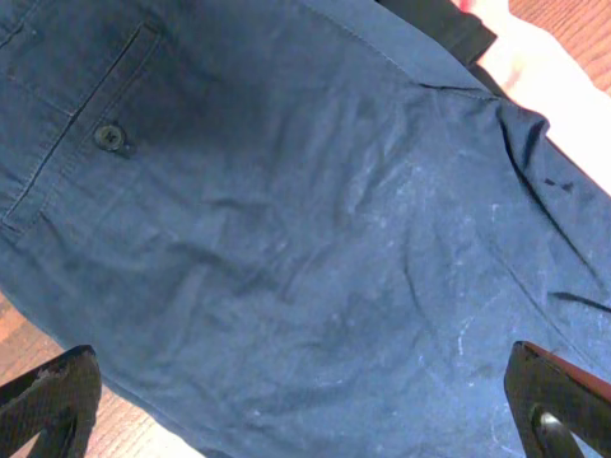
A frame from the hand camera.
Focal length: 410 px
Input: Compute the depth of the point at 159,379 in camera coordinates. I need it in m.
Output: Maybe 0.237 meters.
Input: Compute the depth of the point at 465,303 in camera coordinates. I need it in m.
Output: Maybe 0.266 meters.
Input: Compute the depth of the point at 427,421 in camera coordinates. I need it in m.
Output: Maybe 0.264 meters.
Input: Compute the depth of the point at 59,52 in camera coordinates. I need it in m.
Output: Maybe 0.236 meters.
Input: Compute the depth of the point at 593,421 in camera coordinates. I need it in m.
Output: Maybe 0.068 meters.
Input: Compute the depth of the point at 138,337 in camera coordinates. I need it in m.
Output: Maybe 0.236 meters.
